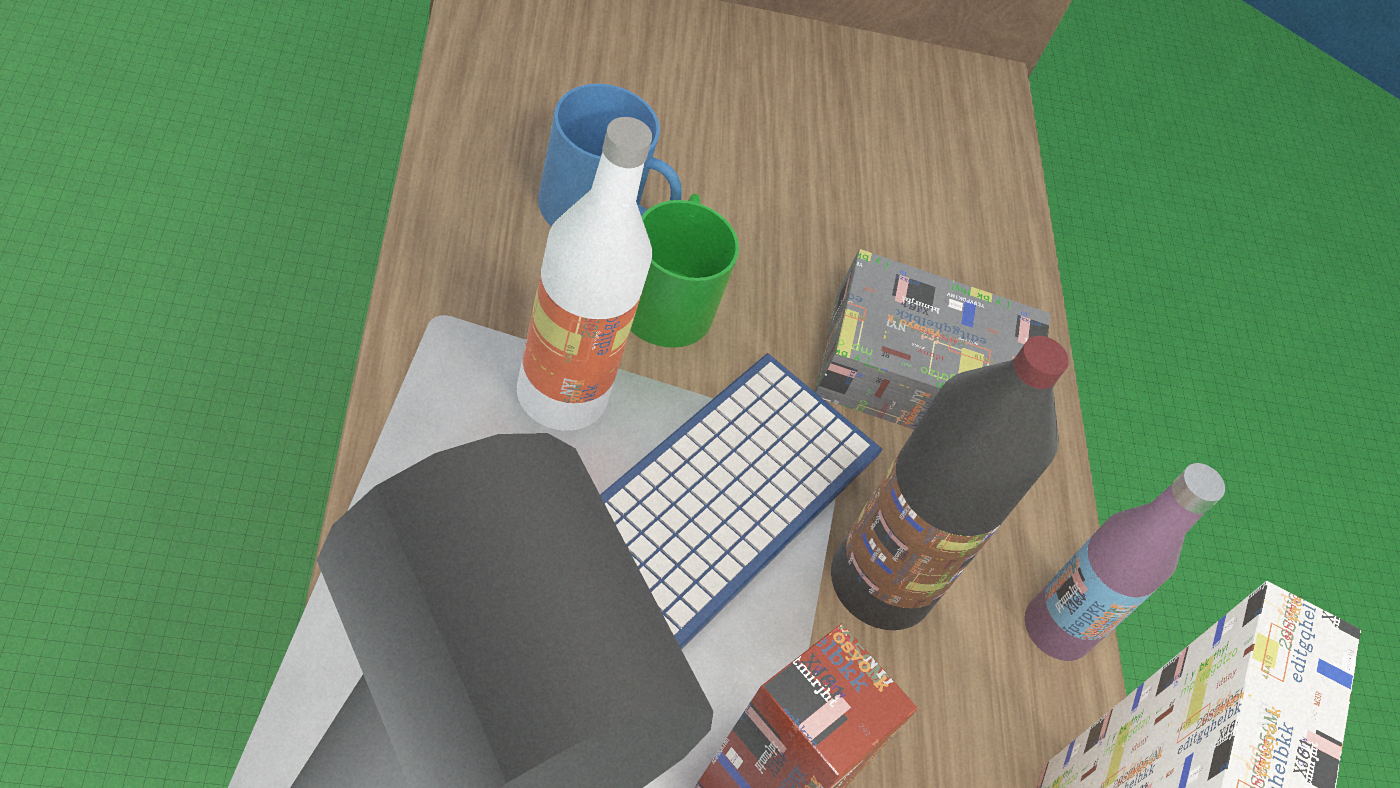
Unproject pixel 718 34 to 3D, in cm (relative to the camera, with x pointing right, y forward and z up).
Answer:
(1.9, 145.5, 37.4)

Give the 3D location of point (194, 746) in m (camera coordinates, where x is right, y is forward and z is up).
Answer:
(-0.570, 1.574, -0.397)

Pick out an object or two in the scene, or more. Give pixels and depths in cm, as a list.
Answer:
- box (813, 721): 83.6 cm

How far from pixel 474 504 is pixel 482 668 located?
59 millimetres

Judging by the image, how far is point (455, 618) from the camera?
0.470m

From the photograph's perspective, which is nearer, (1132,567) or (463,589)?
(463,589)

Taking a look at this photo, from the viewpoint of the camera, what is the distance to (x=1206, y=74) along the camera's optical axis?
2.726 metres

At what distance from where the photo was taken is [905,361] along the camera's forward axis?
3.848ft

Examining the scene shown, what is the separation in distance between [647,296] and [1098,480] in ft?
3.753

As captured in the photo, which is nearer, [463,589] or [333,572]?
[463,589]

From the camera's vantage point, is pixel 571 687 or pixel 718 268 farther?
pixel 718 268

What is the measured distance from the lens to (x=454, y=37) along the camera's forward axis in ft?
4.475

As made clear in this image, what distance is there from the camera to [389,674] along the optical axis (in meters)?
0.480

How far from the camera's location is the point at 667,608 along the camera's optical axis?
3.434 ft

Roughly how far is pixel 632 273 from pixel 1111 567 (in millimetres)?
407

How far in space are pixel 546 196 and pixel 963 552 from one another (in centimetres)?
49.7

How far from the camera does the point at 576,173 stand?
118.8 cm

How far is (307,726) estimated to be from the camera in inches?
37.41
